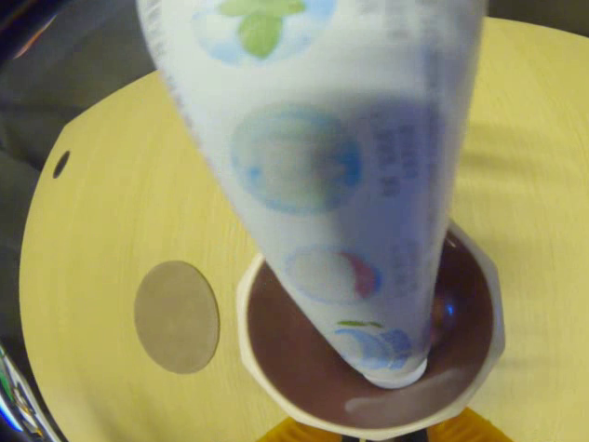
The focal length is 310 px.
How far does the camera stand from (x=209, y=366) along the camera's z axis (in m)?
0.188

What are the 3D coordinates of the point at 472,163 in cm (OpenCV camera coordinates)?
(11.3, -4.7, 16.8)

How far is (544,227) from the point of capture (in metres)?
0.138

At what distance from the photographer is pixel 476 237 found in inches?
6.03

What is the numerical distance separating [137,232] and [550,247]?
32.6cm

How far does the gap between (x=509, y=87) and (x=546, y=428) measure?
0.300 metres

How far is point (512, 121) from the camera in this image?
16.7 cm

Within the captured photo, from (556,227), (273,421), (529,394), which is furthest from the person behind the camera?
(273,421)

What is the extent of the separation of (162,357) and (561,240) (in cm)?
31.2

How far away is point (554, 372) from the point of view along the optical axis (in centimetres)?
10.6

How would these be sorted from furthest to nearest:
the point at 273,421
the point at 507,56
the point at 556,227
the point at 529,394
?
the point at 507,56, the point at 273,421, the point at 556,227, the point at 529,394

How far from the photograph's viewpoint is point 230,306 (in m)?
0.195

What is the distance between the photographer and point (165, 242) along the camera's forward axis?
232 millimetres

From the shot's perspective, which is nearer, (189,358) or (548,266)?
(548,266)

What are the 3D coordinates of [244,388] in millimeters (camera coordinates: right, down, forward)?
(-44, 125, 174)

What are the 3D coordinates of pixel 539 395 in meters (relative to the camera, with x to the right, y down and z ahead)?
(0.141, 0.121, 0.105)

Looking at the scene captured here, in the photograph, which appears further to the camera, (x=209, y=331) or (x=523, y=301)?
(x=209, y=331)

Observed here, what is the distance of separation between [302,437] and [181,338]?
149 millimetres

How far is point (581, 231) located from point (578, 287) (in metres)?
0.045

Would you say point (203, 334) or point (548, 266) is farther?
point (203, 334)

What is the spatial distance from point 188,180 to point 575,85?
0.362 metres

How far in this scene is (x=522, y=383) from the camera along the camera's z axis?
113mm

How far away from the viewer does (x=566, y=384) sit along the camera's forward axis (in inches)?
3.87
